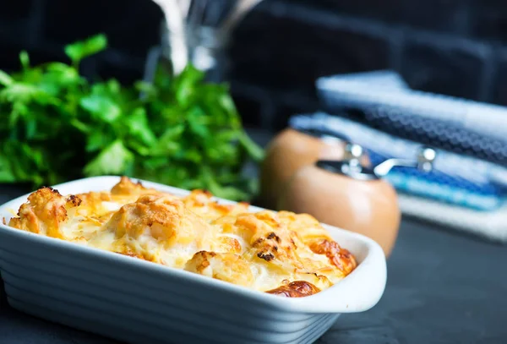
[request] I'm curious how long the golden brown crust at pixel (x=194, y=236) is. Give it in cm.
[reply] 19.0 cm
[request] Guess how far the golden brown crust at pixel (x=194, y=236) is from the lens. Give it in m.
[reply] 0.682 m
